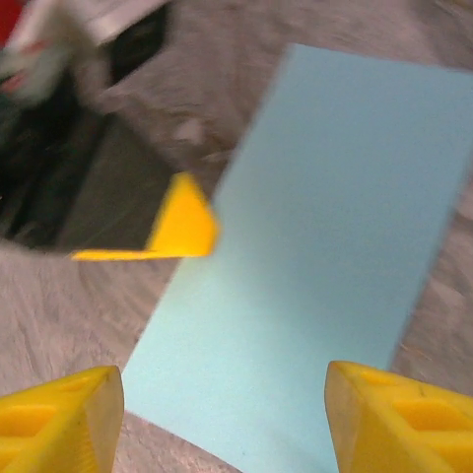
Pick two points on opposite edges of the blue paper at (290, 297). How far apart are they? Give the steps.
Physical size ≈ 20.9 cm
Edges: (214, 453), (405, 63)
Apparent size = √((405 − 214)² + (453 − 63)²) = 434 px
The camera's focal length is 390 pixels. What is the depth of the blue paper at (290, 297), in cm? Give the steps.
Depth = focal length × physical size ÷ apparent size = 390 × 20.9 ÷ 434 = 18.8 cm
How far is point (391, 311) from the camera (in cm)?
16.2
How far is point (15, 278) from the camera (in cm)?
26.8
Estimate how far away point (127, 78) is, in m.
0.278
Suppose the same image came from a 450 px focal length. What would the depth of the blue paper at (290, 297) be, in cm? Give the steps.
Depth = focal length × physical size ÷ apparent size = 450 × 20.9 ÷ 434 = 21.7 cm
